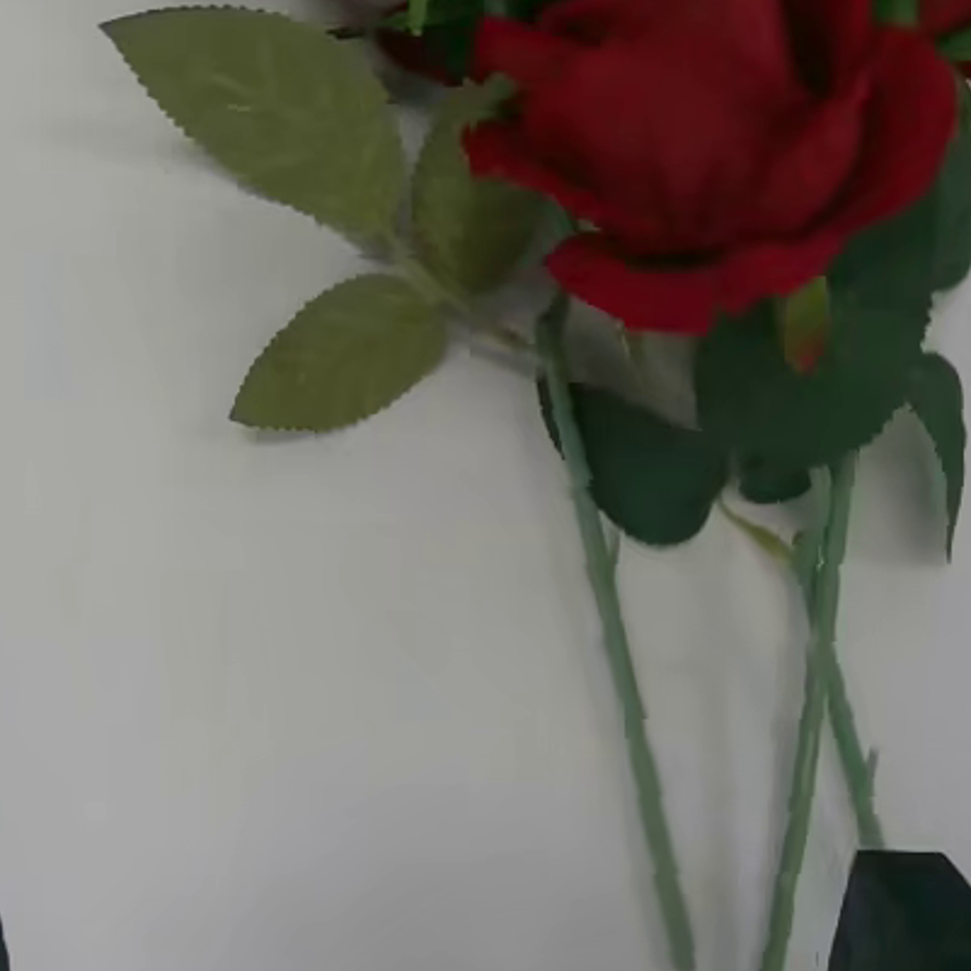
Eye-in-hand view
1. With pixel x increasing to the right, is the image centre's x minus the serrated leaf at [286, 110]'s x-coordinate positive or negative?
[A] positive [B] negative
A
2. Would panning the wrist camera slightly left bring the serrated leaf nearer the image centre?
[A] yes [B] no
A
